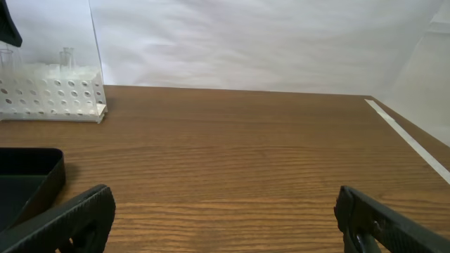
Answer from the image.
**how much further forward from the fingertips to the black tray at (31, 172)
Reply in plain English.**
About 172 mm along the axis.

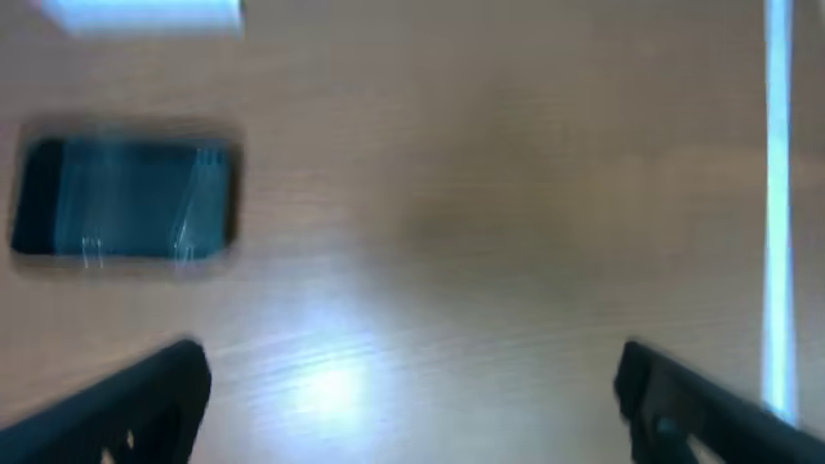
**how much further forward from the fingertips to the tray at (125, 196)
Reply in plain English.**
About 307 mm along the axis.

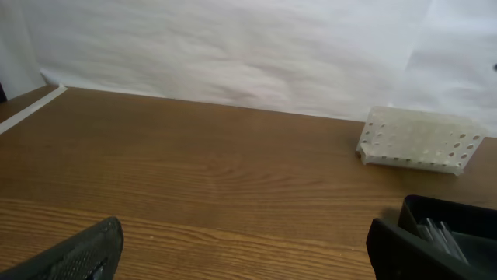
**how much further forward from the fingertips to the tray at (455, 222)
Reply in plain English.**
About 198 mm along the axis.

